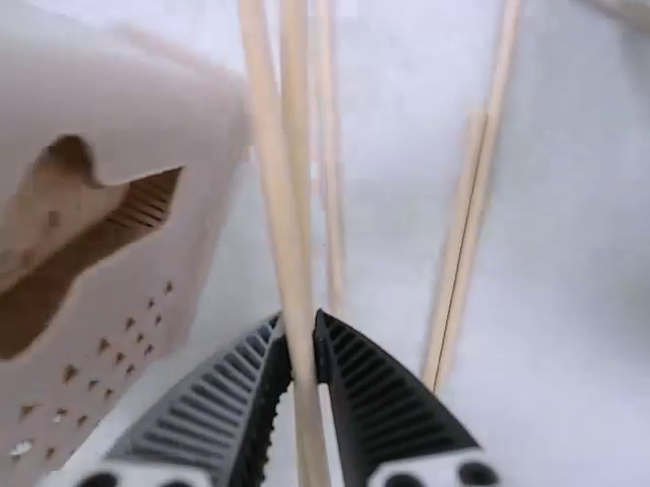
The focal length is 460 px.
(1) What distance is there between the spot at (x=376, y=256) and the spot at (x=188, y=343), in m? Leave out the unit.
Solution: 0.115
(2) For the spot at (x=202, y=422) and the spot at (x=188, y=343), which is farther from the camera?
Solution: spot at (x=188, y=343)
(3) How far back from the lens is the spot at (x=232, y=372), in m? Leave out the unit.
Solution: 0.100
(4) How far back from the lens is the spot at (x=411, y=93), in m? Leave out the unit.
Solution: 0.190
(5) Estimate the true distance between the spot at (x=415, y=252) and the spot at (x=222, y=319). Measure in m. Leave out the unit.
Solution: 0.109
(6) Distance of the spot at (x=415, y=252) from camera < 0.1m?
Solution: No.
